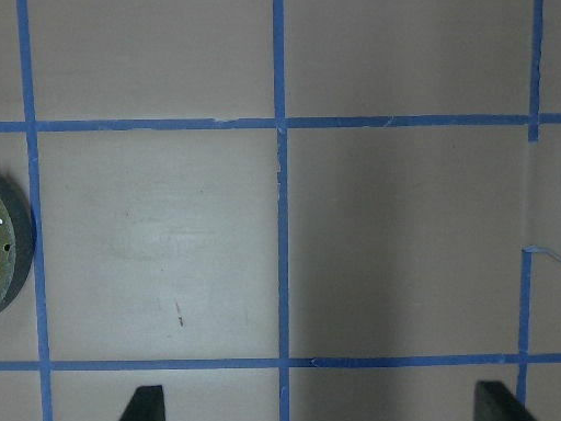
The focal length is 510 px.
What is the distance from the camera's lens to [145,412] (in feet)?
0.420

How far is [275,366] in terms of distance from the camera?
1.694 feet

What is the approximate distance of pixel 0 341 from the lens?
1.676ft

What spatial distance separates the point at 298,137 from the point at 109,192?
0.192 m

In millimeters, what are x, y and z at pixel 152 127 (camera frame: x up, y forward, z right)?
(80, 487, -123)

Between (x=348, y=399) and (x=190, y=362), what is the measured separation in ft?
0.548

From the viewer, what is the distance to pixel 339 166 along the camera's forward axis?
0.492 metres

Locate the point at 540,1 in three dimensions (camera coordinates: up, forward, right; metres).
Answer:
(0.196, 0.475, 0.245)

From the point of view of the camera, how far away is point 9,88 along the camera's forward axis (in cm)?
48.1

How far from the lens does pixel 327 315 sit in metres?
0.510

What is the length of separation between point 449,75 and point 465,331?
255 millimetres

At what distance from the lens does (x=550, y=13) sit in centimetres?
47.7

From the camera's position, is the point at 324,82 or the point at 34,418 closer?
the point at 324,82

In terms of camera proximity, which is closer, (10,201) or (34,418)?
(10,201)

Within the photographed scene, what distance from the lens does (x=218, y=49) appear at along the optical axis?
478 mm

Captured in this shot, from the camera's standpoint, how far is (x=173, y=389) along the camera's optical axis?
0.518 m

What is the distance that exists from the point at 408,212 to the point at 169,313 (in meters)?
0.258

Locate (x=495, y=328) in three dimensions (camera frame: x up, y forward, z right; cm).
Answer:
(-11.9, 51.3, 21.8)

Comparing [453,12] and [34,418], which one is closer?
[453,12]

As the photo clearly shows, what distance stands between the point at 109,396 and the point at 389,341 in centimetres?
29.2

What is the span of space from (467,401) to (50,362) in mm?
428
